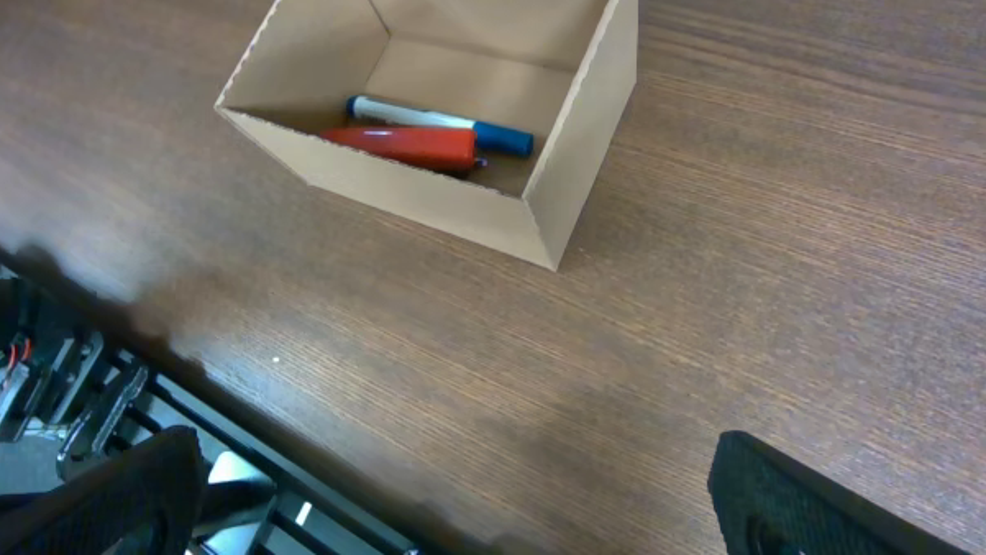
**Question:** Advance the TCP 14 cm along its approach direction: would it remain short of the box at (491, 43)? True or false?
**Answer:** true

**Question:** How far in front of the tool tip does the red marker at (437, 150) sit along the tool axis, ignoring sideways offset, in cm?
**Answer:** 25.2 cm

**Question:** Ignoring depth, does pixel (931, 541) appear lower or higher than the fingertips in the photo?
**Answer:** lower

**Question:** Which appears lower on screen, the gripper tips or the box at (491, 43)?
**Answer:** the gripper tips

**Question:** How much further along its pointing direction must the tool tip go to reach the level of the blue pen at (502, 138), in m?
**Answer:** 0.265 m

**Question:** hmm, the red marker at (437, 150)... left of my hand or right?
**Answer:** left

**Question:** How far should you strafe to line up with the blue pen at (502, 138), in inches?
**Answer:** right 1.0 in

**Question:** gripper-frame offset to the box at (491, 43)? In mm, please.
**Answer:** right 20 mm, then up 54 mm, then forward 319 mm

